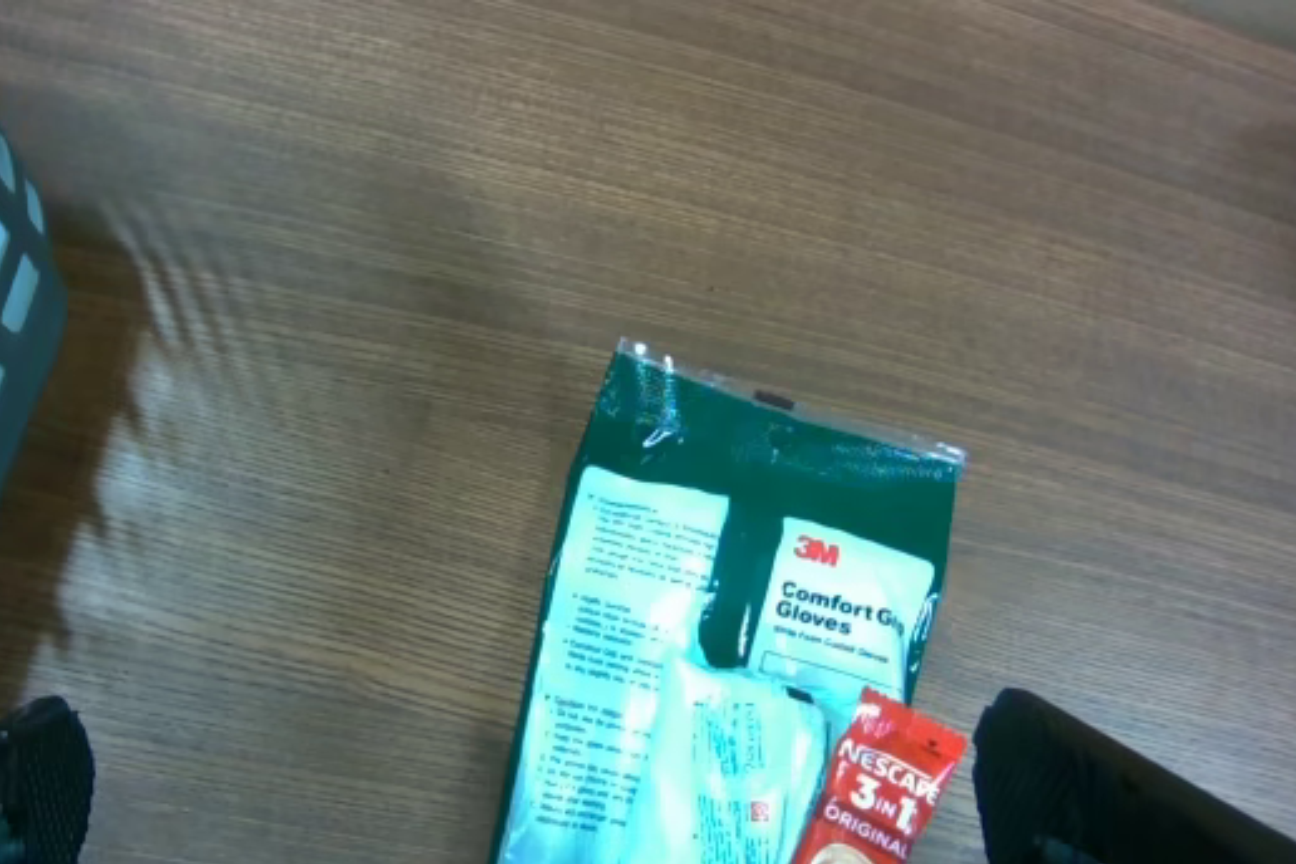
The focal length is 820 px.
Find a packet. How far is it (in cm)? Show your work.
Location: (897, 752)
Edges: (824, 796), (914, 840)
Span in pixels = √((914 - 824)² + (840 - 796)²) = 100 px
True span ≈ 2.7 cm
Depth = focal length × true span / span in pixels = 820 × 2.7 / 100 = 22.1 cm
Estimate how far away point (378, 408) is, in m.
0.290
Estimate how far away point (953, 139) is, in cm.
35.0
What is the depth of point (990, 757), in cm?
9.3
